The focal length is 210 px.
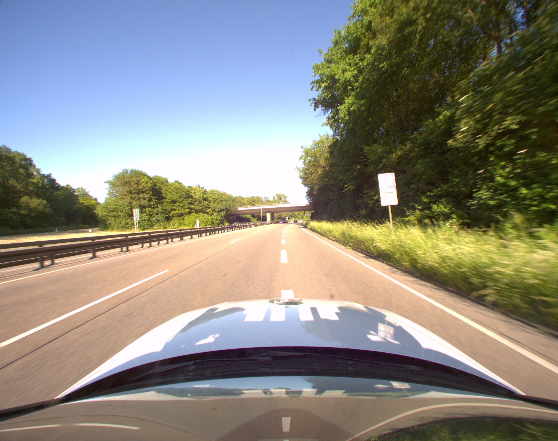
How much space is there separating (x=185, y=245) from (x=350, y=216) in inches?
637

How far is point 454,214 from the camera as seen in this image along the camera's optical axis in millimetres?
8099

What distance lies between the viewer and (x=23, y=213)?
157ft

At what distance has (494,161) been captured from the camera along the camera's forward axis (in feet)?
22.1

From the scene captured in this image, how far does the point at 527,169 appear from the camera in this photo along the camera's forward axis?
607cm

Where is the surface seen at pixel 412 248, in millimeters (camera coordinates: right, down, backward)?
(3541, 780, -5717)

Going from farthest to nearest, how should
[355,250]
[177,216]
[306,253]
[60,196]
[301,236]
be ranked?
[60,196]
[177,216]
[301,236]
[355,250]
[306,253]

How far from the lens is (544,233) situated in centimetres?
515

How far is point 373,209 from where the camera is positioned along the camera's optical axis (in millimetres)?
17280

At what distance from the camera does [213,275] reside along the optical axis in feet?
19.4

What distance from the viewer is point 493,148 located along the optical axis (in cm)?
690

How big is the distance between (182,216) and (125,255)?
6134cm

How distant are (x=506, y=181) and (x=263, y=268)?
311 inches

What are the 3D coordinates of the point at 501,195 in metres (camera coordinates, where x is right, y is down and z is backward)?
(6.66, -0.72, -6.37)

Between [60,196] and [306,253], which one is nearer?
[306,253]

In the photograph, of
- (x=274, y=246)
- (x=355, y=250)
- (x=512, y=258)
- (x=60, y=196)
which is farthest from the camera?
(x=60, y=196)

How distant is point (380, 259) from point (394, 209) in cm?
666

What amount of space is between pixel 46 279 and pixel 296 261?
7.18 metres

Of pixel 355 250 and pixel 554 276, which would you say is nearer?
pixel 554 276

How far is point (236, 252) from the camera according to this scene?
9.98m

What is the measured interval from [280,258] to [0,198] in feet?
271

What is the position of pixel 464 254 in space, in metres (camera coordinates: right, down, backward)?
(3.48, 0.67, -4.00)

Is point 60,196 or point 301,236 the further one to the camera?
point 60,196
